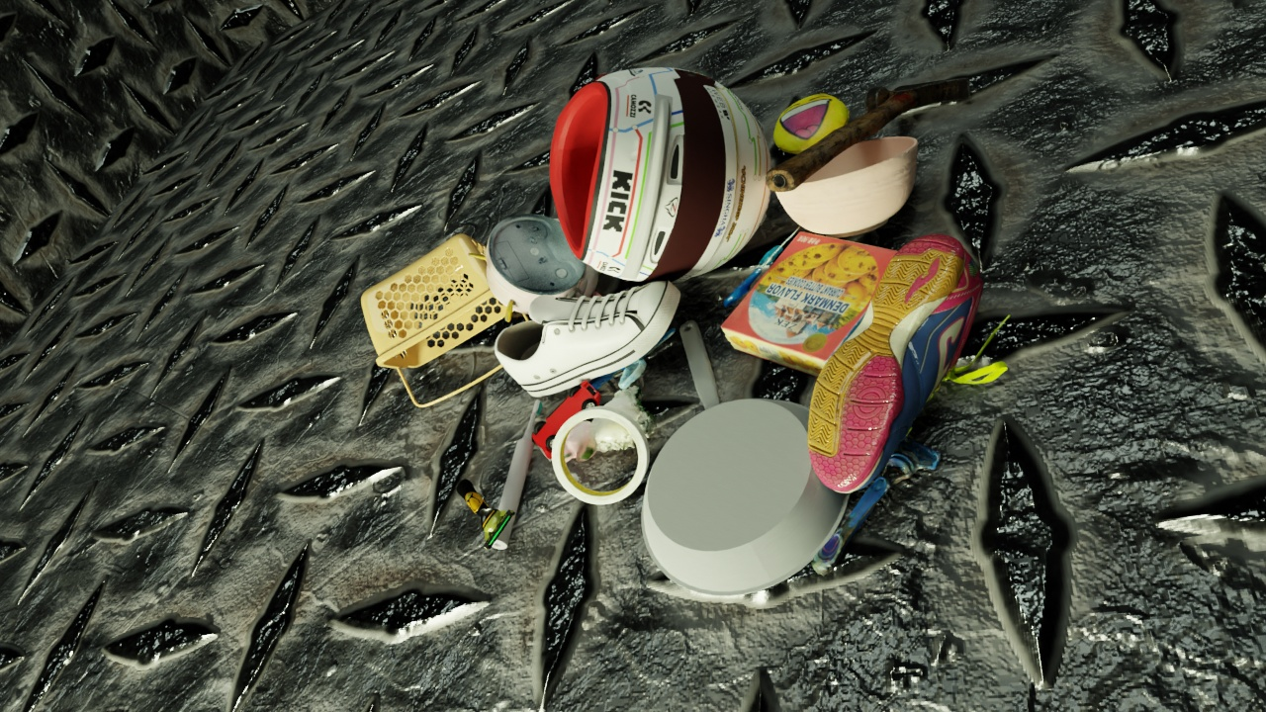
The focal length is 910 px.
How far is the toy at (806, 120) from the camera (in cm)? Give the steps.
Endpoints: (774, 142), (840, 99)
Real size ≈ 9.7 cm
Size in the image = sqrt((840 - 774)^2 + (142 - 99)^2) = 79 px
Distance from the camera = focal length * real size / size in the image = 910 * 9.7 / 79 = 111.7 cm
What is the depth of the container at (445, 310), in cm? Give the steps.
Endpoints: (376, 364), (494, 297)
Real size ≈ 17.4 cm
Size in the image = sqrt((494 - 376)^2 + (364 - 297)^2) = 136 px
Distance from the camera = focal length * real size / size in the image = 910 * 17.4 / 136 = 116.4 cm
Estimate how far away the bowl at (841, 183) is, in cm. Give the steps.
Endpoints: (792, 219), (917, 140)
Real size ≈ 15.5 cm
Size in the image = sqrt((917 - 792)^2 + (219 - 140)^2) = 148 px
Distance from the camera = focal length * real size / size in the image = 910 * 15.5 / 148 = 95.3 cm
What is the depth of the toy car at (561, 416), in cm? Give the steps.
Endpoints: (594, 387), (540, 448)
Real size ≈ 8.8 cm
Size in the image = sqrt((594 - 540)^2 + (448 - 387)^2) = 81 px
Distance from the camera = focal length * real size / size in the image = 910 * 8.8 / 81 = 98.9 cm
